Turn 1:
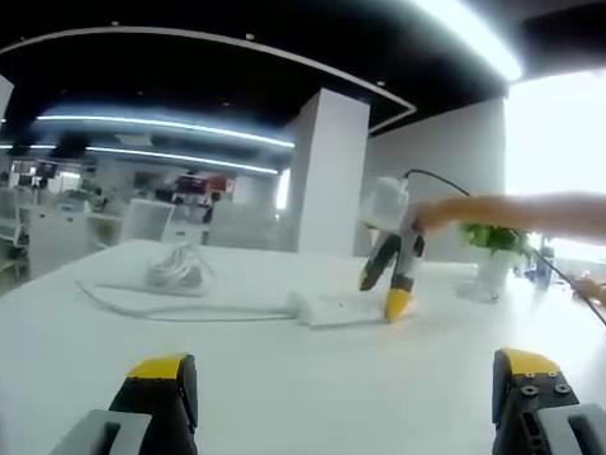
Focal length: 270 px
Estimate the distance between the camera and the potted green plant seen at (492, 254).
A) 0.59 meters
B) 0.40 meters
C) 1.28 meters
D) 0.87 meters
D) 0.87 meters
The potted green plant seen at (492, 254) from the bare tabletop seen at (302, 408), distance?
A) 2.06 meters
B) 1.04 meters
B) 1.04 meters
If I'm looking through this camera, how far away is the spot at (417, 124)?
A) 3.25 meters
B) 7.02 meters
A) 3.25 meters
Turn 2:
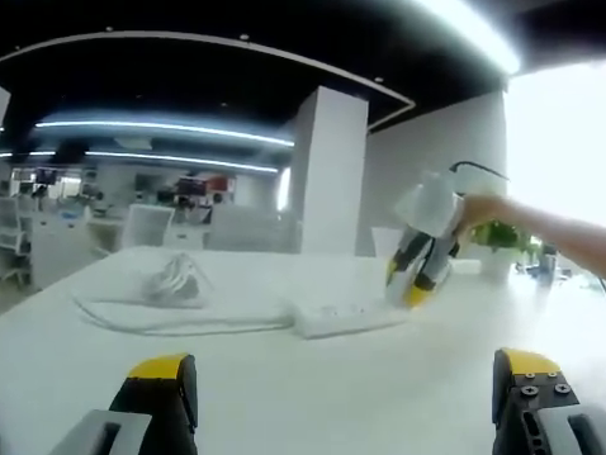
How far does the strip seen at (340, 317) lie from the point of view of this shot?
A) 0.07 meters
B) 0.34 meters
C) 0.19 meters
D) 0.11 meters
B) 0.34 meters
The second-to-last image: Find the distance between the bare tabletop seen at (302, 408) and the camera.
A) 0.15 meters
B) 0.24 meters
A) 0.15 meters
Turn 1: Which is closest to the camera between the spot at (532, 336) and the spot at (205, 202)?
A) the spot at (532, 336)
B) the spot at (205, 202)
A) the spot at (532, 336)
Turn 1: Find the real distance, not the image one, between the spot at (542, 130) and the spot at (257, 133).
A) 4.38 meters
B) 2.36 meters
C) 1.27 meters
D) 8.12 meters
A) 4.38 meters
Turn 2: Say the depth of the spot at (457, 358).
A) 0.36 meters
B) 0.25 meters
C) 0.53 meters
B) 0.25 meters
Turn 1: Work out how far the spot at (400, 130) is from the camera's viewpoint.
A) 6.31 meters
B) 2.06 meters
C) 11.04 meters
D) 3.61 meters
D) 3.61 meters
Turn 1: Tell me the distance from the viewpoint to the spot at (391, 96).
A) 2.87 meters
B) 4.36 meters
A) 2.87 meters
